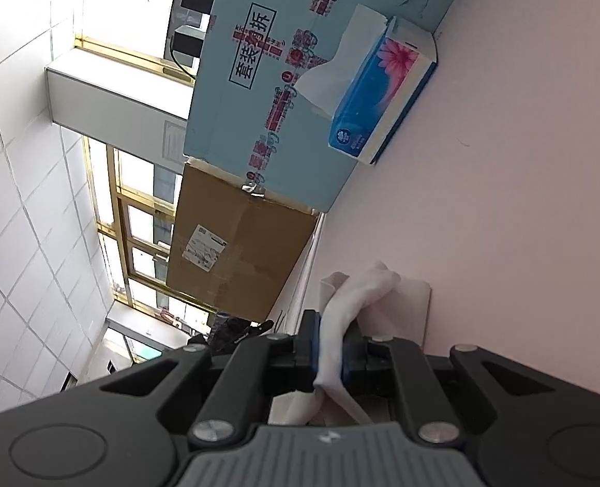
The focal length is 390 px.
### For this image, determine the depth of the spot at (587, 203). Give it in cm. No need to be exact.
10

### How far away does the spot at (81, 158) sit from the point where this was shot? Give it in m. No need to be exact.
3.10

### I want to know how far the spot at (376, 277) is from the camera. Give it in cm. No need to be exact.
14

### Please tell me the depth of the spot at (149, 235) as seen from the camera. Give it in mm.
4117

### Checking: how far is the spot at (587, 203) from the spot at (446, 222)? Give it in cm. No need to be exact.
11

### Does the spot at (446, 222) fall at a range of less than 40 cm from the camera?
Yes

